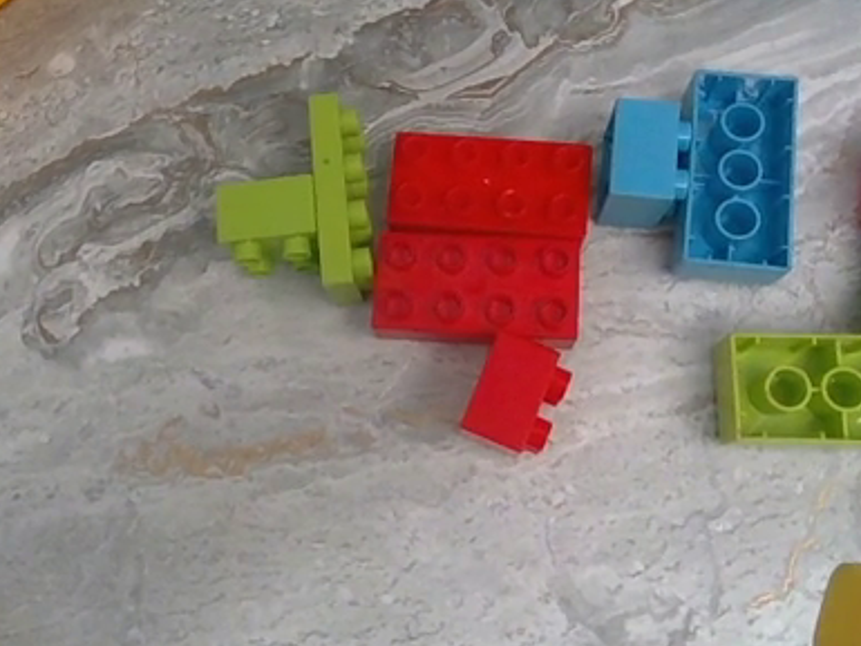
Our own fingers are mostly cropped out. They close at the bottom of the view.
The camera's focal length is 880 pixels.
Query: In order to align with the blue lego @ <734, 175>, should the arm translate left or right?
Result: right
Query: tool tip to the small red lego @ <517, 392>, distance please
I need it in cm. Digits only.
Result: 16.6
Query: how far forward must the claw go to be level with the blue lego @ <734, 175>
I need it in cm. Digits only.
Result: 19.7
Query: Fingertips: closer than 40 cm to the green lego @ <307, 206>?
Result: Yes
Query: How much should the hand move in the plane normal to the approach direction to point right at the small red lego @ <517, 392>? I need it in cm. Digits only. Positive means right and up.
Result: 4.1, -6.5
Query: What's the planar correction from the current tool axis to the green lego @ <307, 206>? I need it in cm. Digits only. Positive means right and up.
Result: -2.2, -2.4
